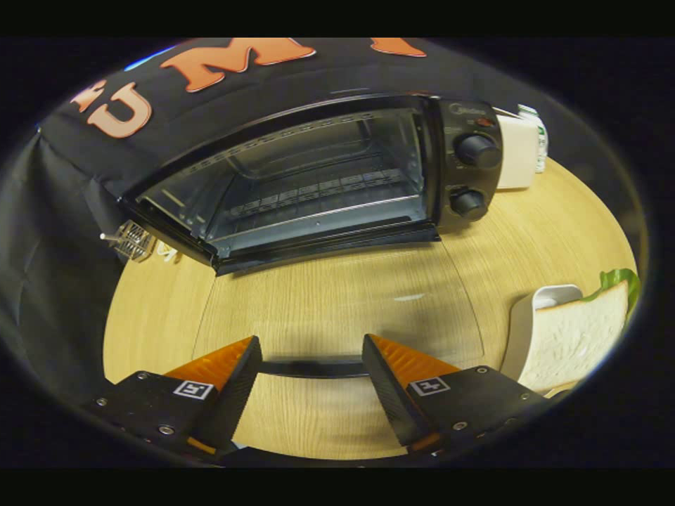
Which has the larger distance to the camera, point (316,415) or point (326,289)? point (326,289)
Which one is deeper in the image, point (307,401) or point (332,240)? point (332,240)
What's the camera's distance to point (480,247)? 23 cm
